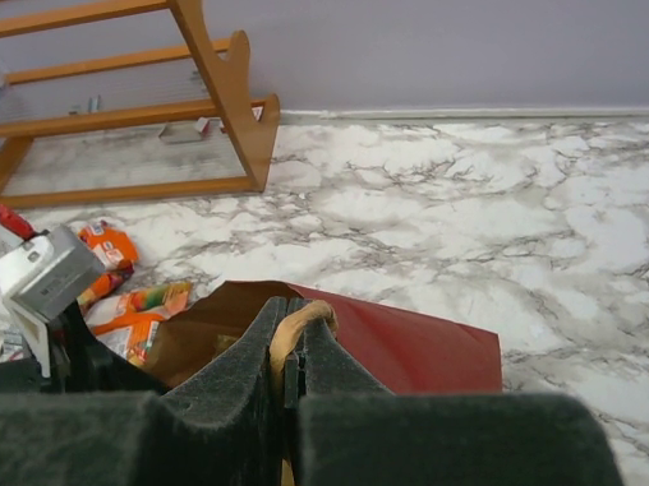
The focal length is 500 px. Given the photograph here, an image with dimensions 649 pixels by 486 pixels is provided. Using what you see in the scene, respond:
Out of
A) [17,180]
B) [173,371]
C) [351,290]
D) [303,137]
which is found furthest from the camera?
[17,180]

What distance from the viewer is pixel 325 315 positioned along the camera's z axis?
12.9 cm

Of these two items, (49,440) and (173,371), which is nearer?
(49,440)

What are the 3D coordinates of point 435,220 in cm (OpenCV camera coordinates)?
(13.7, -2.8, 62.7)

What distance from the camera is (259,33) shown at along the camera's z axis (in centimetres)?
71.5

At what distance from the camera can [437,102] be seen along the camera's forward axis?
0.746 m

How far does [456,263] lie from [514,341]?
111 millimetres

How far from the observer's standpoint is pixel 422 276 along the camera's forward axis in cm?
58.3

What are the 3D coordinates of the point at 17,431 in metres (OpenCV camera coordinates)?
(-0.020, 0.012, 0.032)

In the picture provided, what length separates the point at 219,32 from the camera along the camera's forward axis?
2.383ft

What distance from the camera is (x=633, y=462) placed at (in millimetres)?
434

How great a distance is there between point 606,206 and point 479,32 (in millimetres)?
268

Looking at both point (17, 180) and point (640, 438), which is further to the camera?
point (17, 180)

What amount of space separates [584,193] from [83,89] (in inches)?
26.43

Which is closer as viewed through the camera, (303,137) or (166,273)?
(166,273)

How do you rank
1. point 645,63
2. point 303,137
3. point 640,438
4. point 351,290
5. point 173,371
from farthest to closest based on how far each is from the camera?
1. point 303,137
2. point 645,63
3. point 351,290
4. point 640,438
5. point 173,371

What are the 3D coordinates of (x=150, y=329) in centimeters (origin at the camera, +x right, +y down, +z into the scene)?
(-19.6, 9.8, 55.9)

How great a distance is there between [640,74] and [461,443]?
0.767 metres

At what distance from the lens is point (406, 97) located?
2.465 feet

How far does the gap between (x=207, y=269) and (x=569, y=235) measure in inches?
17.31

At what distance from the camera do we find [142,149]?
82.8cm

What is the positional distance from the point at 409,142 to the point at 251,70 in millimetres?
269

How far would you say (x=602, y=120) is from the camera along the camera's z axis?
0.671 m
